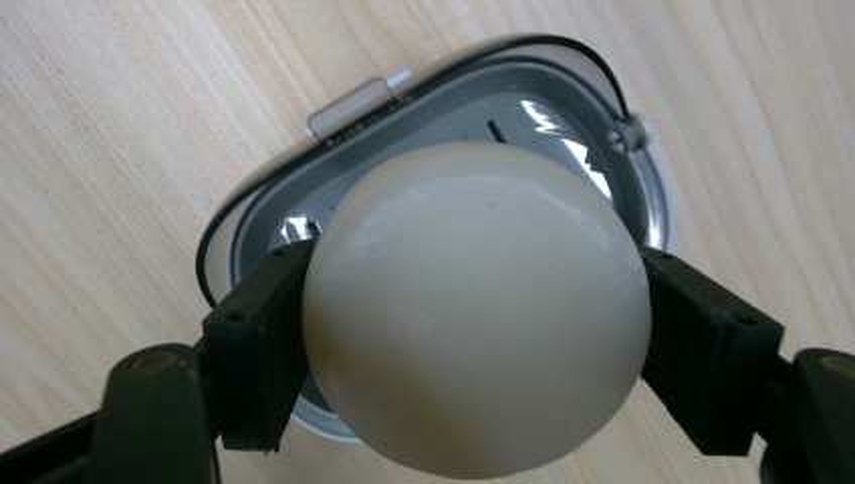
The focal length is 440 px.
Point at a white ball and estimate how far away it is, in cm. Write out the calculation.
Position in the image: (476, 303)
Edges: (305, 310), (648, 310)
Apparent size = 648 - 305 = 343 px
Actual size ~ 6.2 cm
Depth = focal length * actual size / apparent size = 440 * 6.2 / 343 = 8.0 cm
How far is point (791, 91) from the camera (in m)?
0.164
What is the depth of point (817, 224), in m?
0.177
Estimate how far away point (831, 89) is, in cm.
16.4
